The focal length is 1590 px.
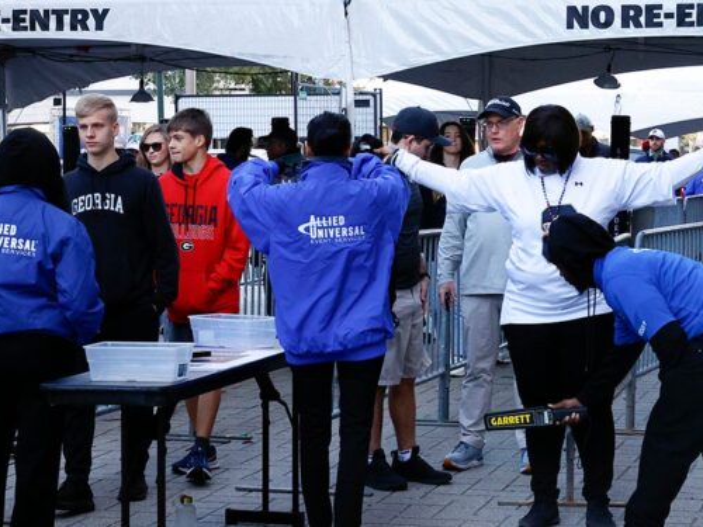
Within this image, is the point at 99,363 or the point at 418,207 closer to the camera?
the point at 99,363

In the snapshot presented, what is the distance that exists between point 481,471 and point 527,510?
99cm

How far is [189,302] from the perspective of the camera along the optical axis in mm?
8370

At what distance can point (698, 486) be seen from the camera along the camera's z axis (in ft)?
26.6

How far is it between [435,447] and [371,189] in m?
3.18

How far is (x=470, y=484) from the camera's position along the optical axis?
27.0ft

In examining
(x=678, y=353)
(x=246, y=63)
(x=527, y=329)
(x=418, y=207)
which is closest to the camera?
(x=678, y=353)

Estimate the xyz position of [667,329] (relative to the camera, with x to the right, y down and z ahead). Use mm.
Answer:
(1097, 230, 5538)

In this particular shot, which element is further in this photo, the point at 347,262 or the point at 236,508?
the point at 236,508

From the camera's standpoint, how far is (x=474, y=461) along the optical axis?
8.64 m

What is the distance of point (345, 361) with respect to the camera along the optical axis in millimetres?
6453

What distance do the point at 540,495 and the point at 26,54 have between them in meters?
10.1

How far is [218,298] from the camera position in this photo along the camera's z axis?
838 cm

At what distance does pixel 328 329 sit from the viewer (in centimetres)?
637

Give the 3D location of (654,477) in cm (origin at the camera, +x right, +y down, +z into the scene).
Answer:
(109, 77, 574)

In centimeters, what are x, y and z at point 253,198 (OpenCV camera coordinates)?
(-40, -26, 650)

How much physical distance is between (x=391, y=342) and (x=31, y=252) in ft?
8.80

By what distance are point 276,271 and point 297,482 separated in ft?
3.71

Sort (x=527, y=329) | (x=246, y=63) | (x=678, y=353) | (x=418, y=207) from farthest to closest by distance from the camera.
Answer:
(x=246, y=63)
(x=418, y=207)
(x=527, y=329)
(x=678, y=353)

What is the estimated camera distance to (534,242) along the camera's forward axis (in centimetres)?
679

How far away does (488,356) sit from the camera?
8.42m

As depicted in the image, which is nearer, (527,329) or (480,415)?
(527,329)

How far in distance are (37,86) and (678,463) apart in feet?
38.4
